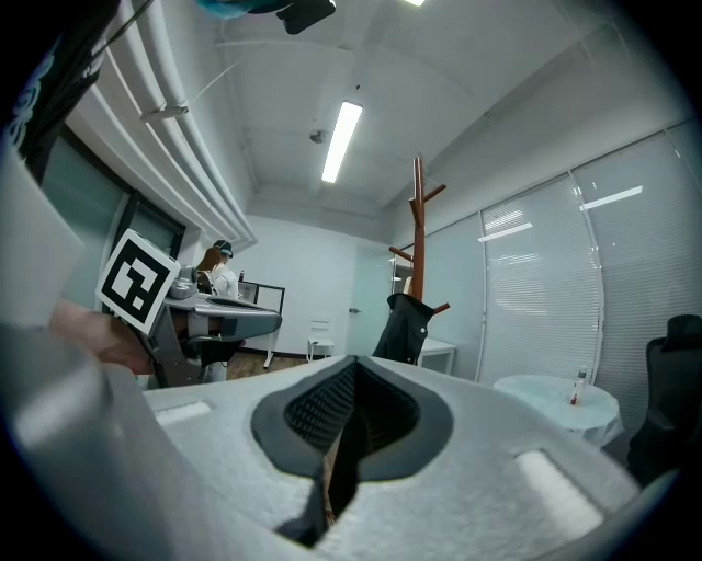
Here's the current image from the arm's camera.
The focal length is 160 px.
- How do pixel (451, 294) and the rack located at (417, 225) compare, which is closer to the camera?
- The rack located at (417, 225)
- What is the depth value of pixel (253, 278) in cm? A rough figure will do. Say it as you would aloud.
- Two hundred sixty-five centimetres
